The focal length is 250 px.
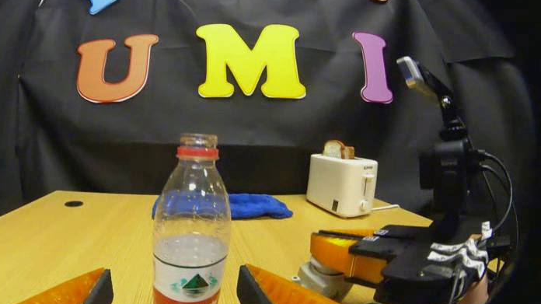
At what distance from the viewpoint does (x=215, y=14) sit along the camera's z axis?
2.133ft

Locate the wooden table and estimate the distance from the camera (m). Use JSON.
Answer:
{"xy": [9, 258], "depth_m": 0.160}

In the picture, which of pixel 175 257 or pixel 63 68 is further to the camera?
pixel 63 68

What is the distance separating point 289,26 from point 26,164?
97.6 centimetres

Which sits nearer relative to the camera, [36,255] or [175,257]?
[175,257]

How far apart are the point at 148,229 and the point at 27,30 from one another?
93.7 cm

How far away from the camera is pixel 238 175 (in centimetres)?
66.4

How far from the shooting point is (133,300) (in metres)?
0.19

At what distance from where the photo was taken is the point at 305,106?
2.331ft

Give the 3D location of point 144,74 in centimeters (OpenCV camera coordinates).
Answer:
(-32.9, -25.6, 59.5)

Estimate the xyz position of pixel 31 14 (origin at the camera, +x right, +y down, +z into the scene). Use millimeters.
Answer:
(-805, -662, 470)

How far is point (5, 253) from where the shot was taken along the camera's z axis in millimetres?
164

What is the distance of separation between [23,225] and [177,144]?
0.44 meters

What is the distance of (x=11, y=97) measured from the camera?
0.44 meters

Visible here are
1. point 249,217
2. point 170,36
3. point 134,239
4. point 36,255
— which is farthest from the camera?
point 170,36

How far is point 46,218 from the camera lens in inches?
12.59

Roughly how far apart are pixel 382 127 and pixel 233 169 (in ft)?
1.77

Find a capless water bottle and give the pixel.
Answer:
(191, 242)

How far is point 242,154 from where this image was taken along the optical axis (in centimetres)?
65.8
